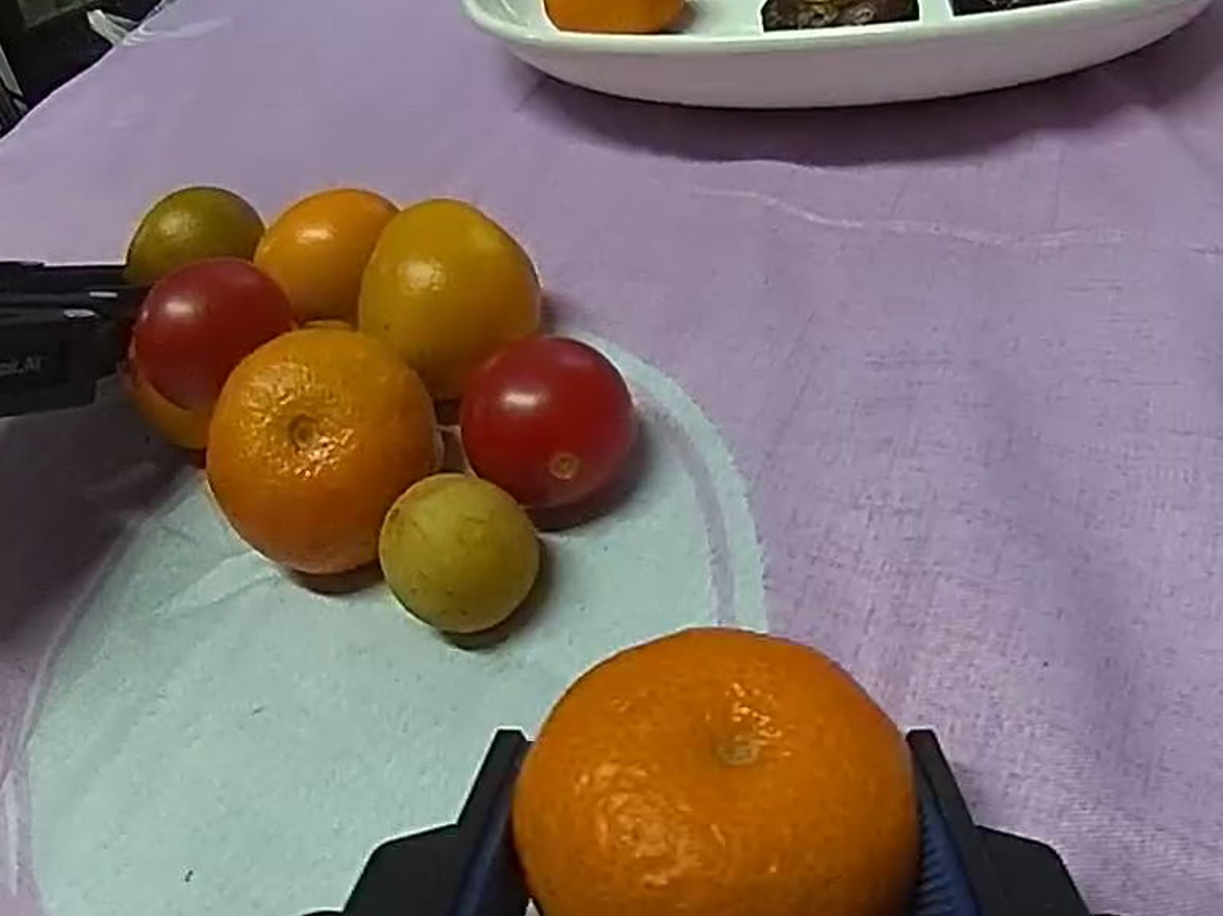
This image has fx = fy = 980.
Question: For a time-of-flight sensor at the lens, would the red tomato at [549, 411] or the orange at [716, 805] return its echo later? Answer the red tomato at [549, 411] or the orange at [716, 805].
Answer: the red tomato

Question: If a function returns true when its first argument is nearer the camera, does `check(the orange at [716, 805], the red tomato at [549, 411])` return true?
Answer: yes

